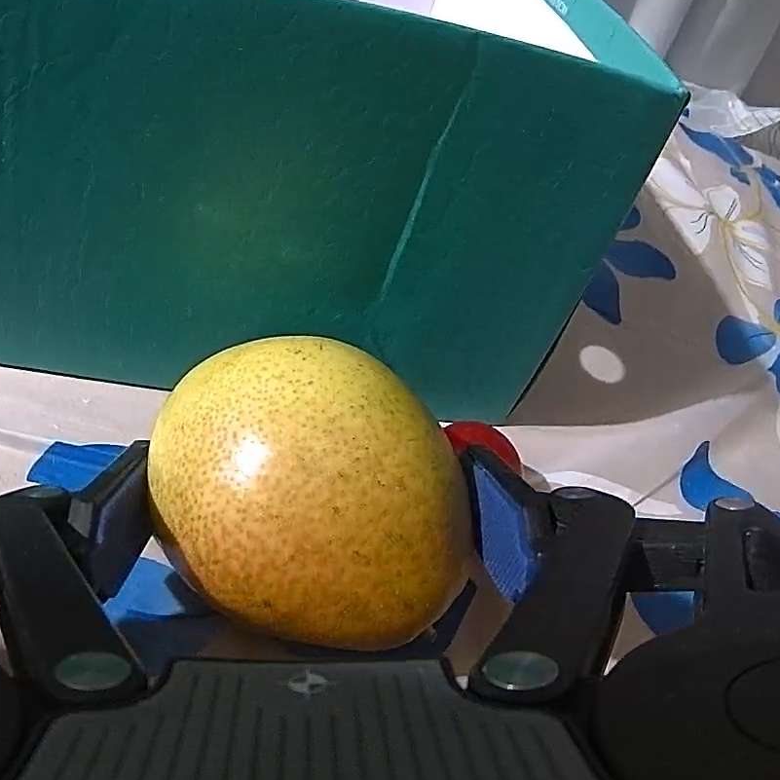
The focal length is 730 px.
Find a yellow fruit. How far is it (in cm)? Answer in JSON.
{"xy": [310, 498], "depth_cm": 10.4}
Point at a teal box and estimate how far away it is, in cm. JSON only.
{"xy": [61, 97], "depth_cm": 12.9}
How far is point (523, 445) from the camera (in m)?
0.199
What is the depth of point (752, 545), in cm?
7.6
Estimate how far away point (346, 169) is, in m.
0.144
